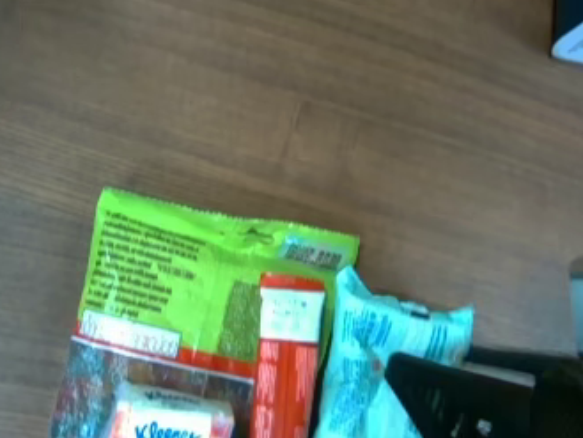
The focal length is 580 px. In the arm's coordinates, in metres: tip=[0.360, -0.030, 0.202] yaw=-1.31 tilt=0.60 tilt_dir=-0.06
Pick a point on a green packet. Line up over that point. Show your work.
Green packet: at (181, 258)
Going straight down, the gripper lands at: (161, 304)
Offset right in the image ≈ 0.009 m
Offset up in the image ≈ 0.022 m
Image right, in the arm's axes = (cos(yaw), sin(yaw)) = (cos(-1.31), sin(-1.31)) = (0.258, -0.966)
Image up, in the arm's axes = (-sin(yaw), cos(yaw)) = (0.966, 0.258)
Move = offset right · image right + offset up · image up = 0.009 · (0.258, -0.966) + 0.022 · (0.966, 0.258) = (0.024, -0.003) m
New position = tip + move = (0.360, -0.030) + (0.024, -0.003) = (0.384, -0.033) m
Length of the move = √(0.024² + (-0.003)²) = 0.024 m
Lined up to begin with (within 0.02 m)? 0.024 ≥ 0.02, so no
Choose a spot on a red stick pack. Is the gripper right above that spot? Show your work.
Red stick pack: at (284, 373)
Going straight down, the gripper lands at: (161, 304)
Offset right in the image ≈ 0.059 m
Offset up in the image ≈ -0.033 m
Image right, in the arm's axes = (cos(yaw), sin(yaw)) = (cos(-1.31), sin(-1.31)) = (0.258, -0.966)
Image up, in the arm's axes = (-sin(yaw), cos(yaw)) = (0.966, 0.258)
Move = offset right · image right + offset up · image up = 0.059 · (0.258, -0.966) + (-0.033) · (0.966, 0.258) = (-0.017, -0.066) m
New position = tip + move = (0.360, -0.030) + (-0.017, -0.066) = (0.343, -0.096) m
Length of the move = √((-0.017)² + (-0.066)²) = 0.068 m
Lined up (within 0.02 m)? 0.068 ≥ 0.02, so no
